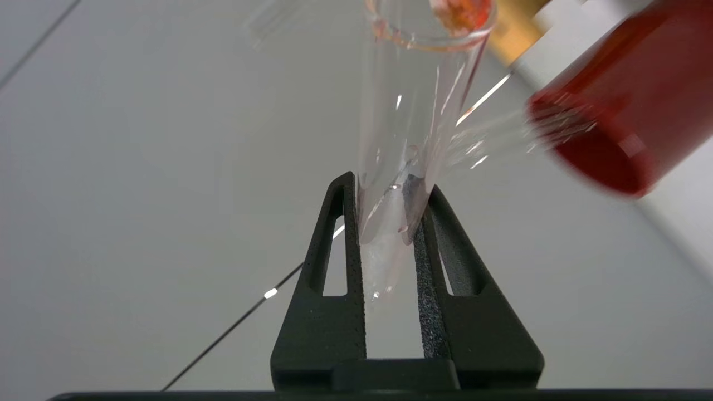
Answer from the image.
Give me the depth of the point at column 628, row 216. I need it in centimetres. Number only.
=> 39.4
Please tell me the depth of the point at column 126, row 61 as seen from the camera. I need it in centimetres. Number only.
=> 42.0
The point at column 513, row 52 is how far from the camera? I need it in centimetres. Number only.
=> 19.3
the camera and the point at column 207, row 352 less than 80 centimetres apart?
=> yes
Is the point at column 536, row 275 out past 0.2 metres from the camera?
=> yes
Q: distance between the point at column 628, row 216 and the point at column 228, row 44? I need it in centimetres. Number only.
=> 49.0
